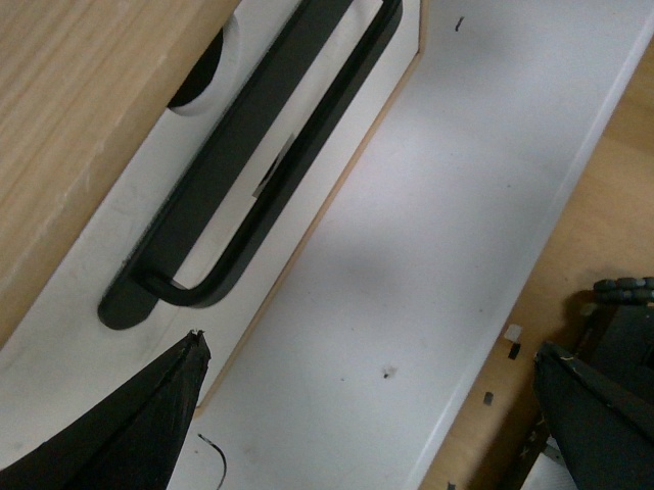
Which sits closer to the camera, the spot at 333,95 or the spot at 204,428, in this frame? The spot at 333,95.
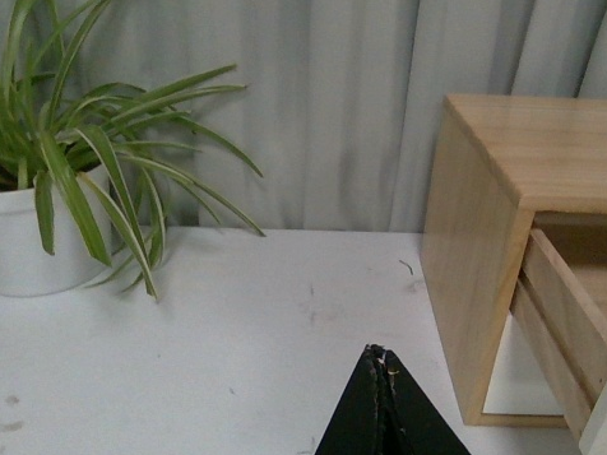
Which sits closer to the camera, the spot at 28,57 or the spot at 213,252, in this frame? The spot at 28,57.
